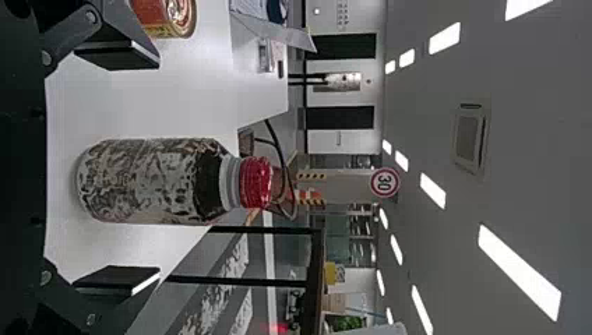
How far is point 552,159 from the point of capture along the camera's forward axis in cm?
230.3

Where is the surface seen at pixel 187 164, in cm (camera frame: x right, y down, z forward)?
(-7.6, -0.2, 20.4)

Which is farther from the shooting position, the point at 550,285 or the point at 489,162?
the point at 489,162

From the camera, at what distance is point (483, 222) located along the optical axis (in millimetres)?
3200

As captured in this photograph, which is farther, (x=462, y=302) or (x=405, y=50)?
(x=405, y=50)

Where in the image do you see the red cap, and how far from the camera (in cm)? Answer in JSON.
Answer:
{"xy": [256, 182], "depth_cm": 21.6}

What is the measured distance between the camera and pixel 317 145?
8297mm

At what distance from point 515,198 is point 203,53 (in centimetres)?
311.0

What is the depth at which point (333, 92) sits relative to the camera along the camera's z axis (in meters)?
7.960

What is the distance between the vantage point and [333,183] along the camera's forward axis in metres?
5.720

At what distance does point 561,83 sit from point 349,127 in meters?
5.894

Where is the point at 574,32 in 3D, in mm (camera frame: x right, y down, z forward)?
(1940, -946, 2134)

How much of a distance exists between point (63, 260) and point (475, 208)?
383.5 centimetres

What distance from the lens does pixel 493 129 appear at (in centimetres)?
304.6

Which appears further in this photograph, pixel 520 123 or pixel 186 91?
pixel 520 123

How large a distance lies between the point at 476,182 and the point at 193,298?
3.065 m

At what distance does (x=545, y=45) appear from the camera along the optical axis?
7.861 feet

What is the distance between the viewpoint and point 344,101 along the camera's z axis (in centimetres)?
795.1
